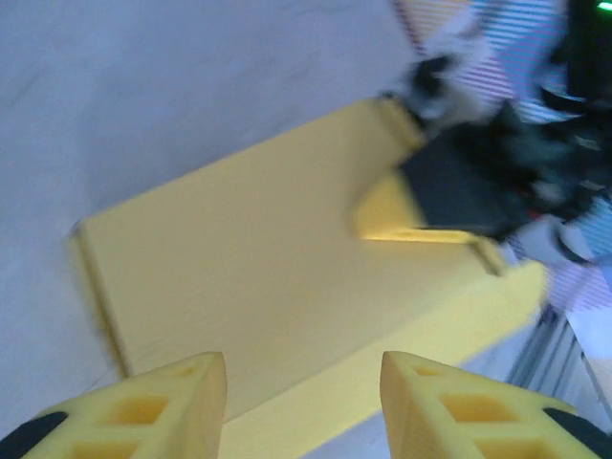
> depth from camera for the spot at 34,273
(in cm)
about 21.2cm
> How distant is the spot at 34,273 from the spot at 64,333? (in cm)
about 3.8cm
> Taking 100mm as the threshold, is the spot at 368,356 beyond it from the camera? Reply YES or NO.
YES
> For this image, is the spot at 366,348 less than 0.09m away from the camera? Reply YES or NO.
NO
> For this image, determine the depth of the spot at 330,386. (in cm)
about 18.3cm
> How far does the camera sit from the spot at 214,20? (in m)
about 0.353m
